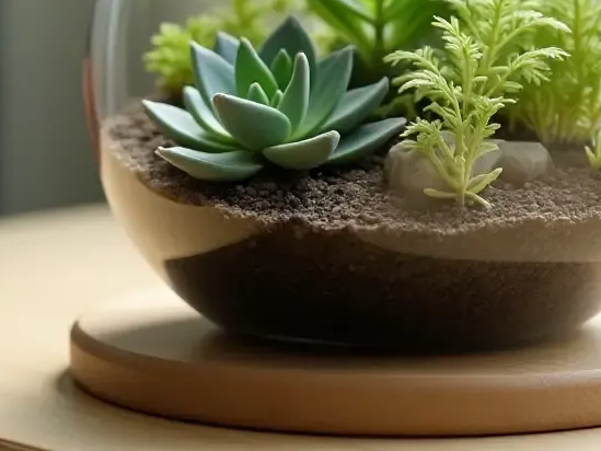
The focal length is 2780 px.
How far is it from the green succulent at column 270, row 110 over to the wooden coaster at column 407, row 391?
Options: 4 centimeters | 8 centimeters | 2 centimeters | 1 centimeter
8 centimeters
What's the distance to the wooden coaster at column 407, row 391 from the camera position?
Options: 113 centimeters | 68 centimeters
68 centimeters
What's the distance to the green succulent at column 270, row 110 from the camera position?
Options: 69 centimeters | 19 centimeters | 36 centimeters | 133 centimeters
69 centimeters
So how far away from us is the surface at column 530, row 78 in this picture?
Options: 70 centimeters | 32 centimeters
70 centimeters
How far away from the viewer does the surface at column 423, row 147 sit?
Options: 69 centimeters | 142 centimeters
69 centimeters
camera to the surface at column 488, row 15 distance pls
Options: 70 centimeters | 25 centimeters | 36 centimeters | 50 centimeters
70 centimeters
